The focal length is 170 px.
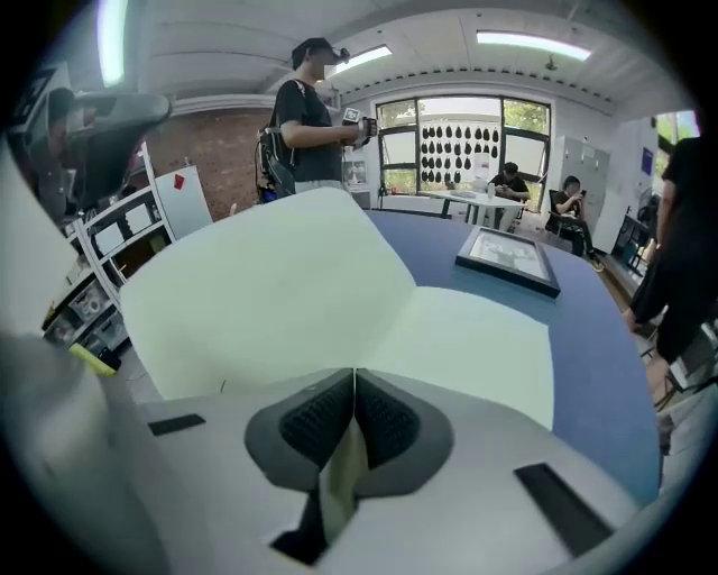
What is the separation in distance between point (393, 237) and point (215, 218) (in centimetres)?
343.8

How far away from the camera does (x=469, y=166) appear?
9.691ft

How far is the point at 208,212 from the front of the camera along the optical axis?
1.800 m

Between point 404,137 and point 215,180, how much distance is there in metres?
4.230

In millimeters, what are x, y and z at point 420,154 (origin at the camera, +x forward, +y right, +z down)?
(3411, 1523, -3191)

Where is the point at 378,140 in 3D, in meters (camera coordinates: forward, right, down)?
(3.635, 0.543, -3.763)

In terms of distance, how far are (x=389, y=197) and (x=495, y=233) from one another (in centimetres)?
464.1

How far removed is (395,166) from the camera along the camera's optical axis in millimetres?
3934

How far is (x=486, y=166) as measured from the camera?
238.4cm

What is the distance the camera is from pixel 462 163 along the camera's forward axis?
9.826ft

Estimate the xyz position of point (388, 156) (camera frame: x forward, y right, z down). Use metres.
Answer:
(3.861, 0.824, -3.423)

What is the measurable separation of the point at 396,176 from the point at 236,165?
3791 millimetres

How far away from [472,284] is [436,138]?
4.660m

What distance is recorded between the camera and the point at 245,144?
7.489 ft

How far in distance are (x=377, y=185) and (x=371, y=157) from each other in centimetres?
77.0

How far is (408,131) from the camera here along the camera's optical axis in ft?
10.517

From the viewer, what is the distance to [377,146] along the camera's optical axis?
3.714 meters

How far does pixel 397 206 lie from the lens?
14.327 ft
